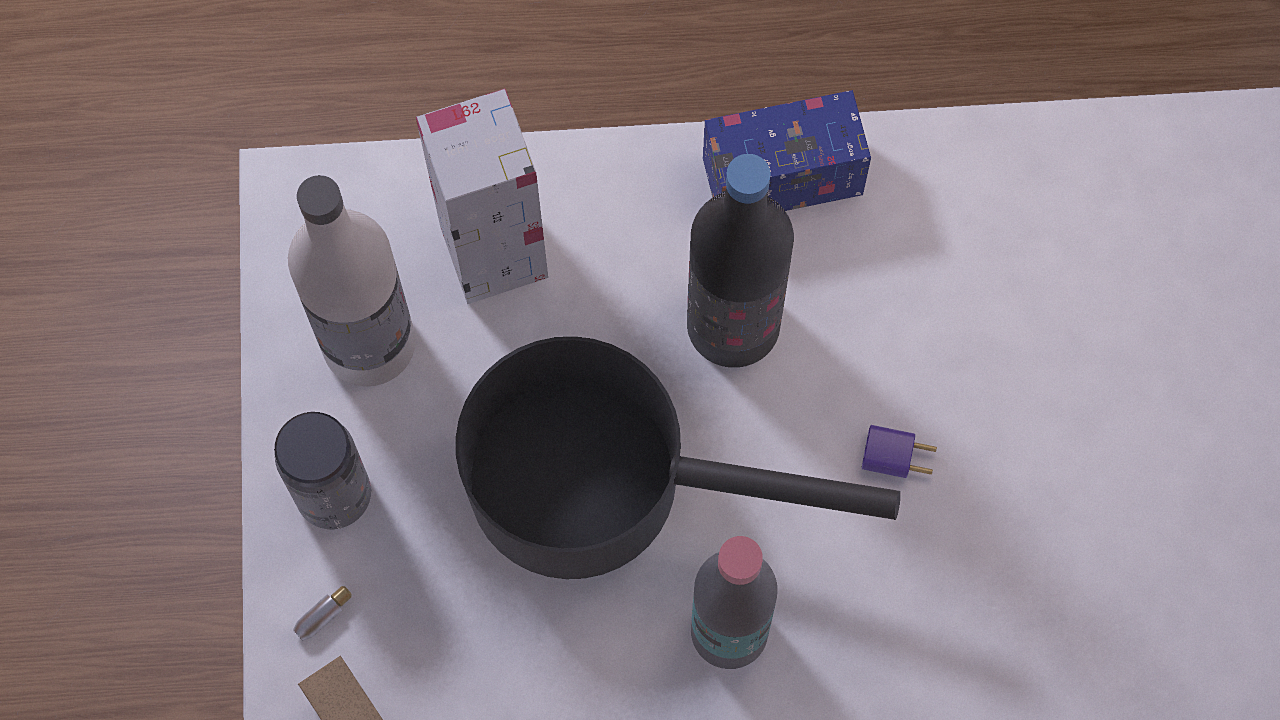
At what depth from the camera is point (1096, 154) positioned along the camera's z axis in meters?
1.931

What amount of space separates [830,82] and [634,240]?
1.126 meters

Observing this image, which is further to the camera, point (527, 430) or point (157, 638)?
point (157, 638)

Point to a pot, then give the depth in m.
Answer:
(598,460), 1.842 m

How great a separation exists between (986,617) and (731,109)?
1279 mm

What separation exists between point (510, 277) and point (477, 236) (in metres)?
0.106

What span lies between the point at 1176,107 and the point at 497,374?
62.1 cm

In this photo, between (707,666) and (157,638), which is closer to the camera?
(707,666)

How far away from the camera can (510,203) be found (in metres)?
1.730

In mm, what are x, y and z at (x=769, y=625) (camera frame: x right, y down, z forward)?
(96, 196, 1720)

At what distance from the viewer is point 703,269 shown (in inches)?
66.99

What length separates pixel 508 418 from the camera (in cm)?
185.3

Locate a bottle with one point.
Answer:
[739,268]

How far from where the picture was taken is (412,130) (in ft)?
9.695

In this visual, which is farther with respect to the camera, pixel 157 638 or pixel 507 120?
pixel 157 638

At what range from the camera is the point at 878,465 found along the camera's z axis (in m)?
1.825

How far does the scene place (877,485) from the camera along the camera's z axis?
1.838m

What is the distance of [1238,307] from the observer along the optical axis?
1886 mm

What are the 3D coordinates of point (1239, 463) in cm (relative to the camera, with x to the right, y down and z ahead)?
(47.5, 8.2, 184.3)
